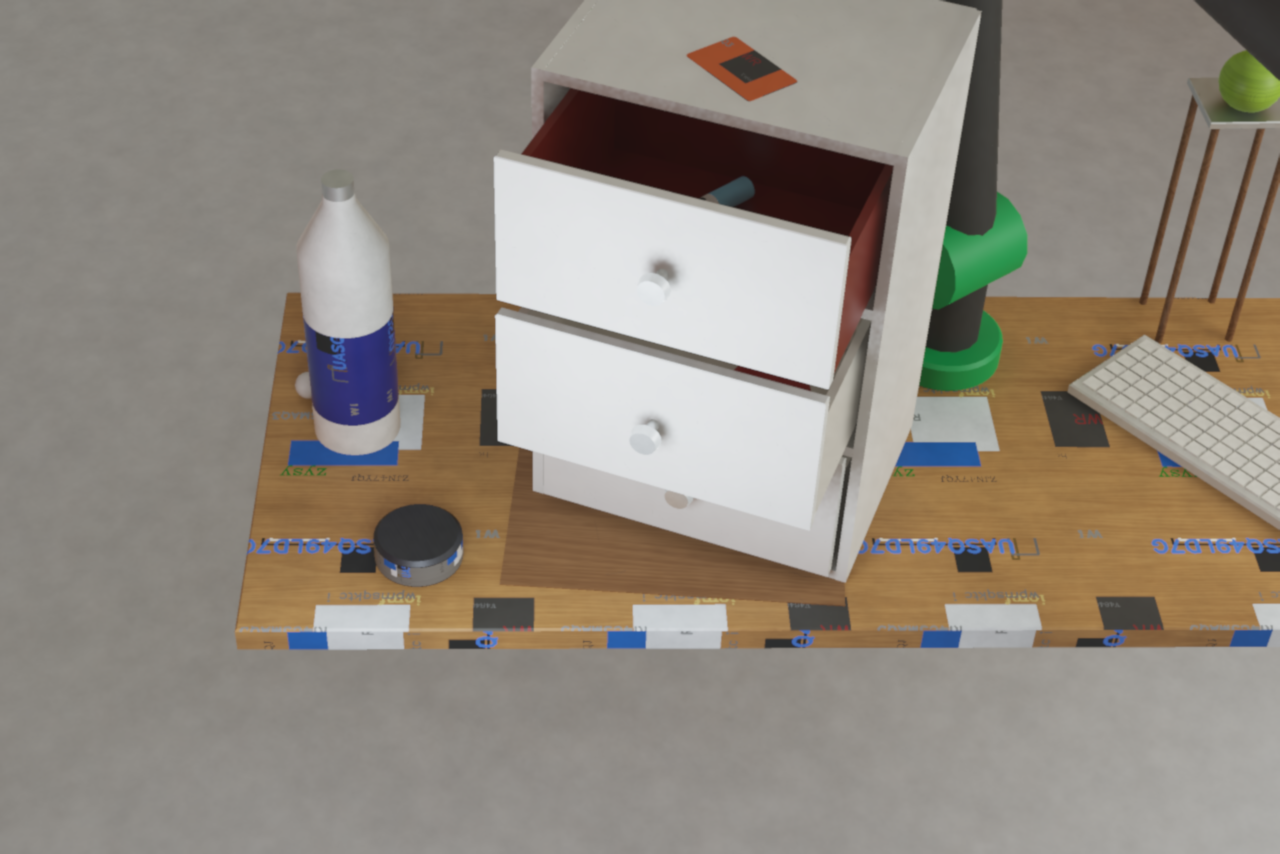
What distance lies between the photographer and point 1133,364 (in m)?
2.178

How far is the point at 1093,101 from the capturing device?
394.4cm

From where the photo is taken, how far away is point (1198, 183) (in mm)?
2086

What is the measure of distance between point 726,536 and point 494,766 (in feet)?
2.873

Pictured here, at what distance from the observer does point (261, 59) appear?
3956mm

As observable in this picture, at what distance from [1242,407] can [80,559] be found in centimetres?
168.5

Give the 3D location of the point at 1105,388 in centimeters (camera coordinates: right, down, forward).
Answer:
(49.4, -4.1, 214.5)

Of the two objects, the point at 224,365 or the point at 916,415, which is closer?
the point at 916,415

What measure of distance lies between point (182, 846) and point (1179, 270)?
1426mm

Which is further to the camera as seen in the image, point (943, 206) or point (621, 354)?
point (943, 206)

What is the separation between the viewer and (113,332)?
333.5cm

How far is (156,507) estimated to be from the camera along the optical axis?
119.66 inches

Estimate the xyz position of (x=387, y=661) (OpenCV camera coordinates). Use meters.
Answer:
(-0.354, 0.328, 2.831)

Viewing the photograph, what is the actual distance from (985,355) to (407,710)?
1033mm

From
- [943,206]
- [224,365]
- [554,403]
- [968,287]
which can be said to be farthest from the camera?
[224,365]

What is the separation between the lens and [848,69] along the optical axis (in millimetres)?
1705

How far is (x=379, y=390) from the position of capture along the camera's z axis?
6.602 feet
